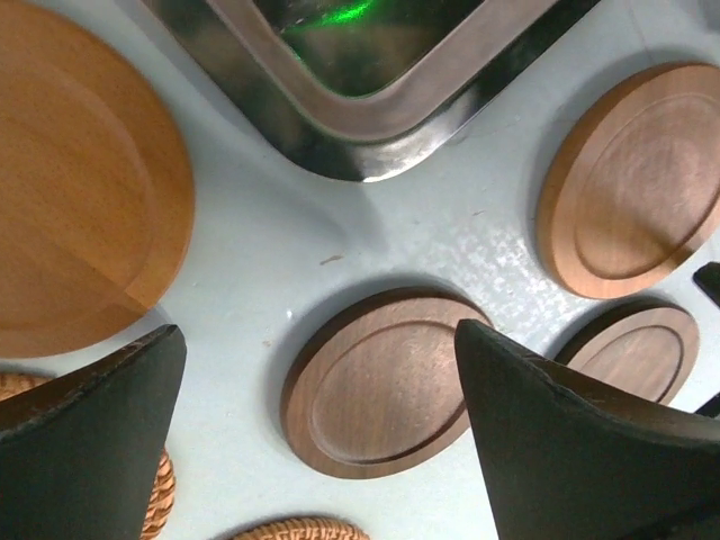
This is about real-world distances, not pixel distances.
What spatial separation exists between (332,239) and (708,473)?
113mm

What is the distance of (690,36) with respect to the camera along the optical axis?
16.9 cm

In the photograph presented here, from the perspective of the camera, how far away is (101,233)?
0.12 m

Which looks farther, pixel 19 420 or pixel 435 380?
pixel 435 380

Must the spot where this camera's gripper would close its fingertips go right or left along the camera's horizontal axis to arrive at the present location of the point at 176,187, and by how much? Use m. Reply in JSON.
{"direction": "left", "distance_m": 0.035}

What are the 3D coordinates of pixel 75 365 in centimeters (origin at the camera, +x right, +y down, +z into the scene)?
(-8.5, 2.9, 13.9)

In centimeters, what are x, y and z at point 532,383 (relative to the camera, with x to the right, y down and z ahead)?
(3.3, 2.2, 9.7)

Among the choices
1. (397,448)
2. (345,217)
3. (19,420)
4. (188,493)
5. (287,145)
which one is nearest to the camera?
(19,420)

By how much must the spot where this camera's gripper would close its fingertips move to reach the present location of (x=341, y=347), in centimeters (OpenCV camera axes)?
(0.7, 0.7, 1.9)

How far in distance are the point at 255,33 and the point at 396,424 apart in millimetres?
150

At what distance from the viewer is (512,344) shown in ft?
0.40

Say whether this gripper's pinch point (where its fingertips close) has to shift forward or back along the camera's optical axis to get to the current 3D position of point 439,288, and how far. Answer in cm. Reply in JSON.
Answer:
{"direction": "forward", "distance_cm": 3.0}

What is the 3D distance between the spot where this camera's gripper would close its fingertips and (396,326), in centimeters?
3.6

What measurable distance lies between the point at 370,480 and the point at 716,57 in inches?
8.23

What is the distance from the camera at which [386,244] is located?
0.16 m

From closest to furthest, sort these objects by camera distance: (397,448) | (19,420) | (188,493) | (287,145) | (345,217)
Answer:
(19,420) < (287,145) < (345,217) < (188,493) < (397,448)

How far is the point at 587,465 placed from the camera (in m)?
0.08

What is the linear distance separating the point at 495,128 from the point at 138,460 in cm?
13.9

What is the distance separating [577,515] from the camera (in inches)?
3.18

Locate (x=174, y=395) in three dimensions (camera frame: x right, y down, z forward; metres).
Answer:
(-0.054, 0.036, 0.136)

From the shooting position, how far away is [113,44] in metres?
0.11

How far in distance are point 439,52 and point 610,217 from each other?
0.10 m

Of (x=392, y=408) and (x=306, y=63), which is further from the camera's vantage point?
(x=392, y=408)

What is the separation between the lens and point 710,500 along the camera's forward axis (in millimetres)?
56

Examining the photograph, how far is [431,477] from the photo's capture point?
0.23m

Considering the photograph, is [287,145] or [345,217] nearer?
[287,145]

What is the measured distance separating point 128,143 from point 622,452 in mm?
118
